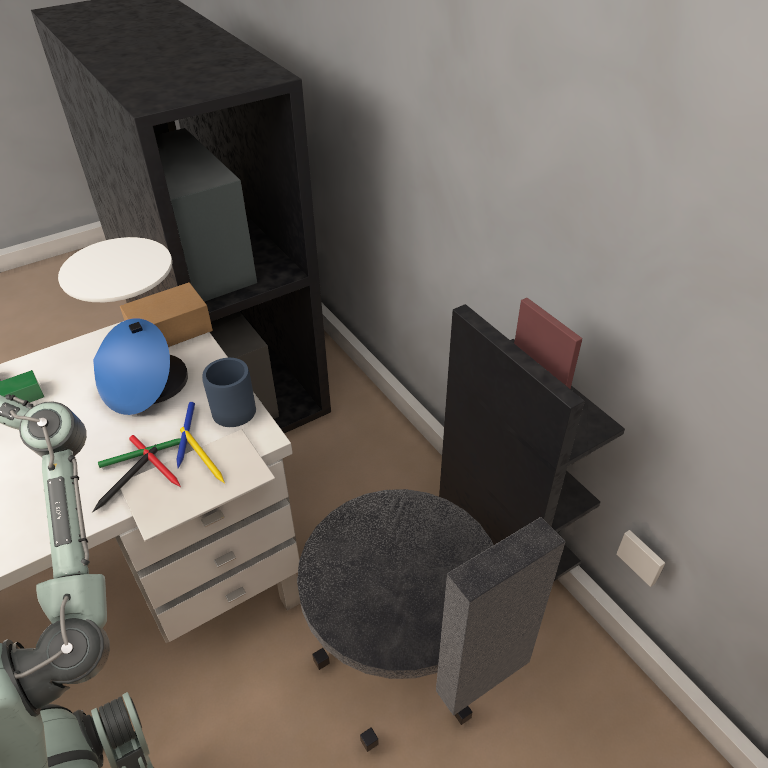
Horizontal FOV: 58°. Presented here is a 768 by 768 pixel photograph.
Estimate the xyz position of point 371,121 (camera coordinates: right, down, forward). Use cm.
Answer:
(-4.0, -84.2, 221.7)

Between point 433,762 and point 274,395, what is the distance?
1341 mm

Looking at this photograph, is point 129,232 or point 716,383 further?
point 129,232

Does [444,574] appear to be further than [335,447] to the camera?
No

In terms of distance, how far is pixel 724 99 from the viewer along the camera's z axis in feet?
3.93

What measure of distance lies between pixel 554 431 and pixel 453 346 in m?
0.36

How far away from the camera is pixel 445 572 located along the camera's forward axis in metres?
1.60

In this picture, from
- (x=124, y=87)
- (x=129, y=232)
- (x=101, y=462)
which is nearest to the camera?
(x=101, y=462)

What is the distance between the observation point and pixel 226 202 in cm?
201.4

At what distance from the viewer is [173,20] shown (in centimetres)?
224.9

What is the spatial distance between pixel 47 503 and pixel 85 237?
287.5 cm

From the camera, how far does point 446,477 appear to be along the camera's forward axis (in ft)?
6.72

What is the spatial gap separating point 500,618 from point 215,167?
1532 millimetres

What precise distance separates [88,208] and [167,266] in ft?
8.08

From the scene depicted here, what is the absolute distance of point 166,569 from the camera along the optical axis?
1.64 metres

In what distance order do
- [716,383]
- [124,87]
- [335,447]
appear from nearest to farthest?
[716,383]
[124,87]
[335,447]

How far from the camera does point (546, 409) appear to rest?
148.1 centimetres

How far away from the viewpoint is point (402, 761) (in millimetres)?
1804

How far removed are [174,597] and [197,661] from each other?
0.40 meters

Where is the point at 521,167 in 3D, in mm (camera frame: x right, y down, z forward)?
(338, -533, 1701)

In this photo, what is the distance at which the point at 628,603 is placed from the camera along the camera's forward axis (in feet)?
6.65

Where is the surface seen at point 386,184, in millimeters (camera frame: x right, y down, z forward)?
(8, -660, 2289)

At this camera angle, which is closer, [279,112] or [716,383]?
[716,383]
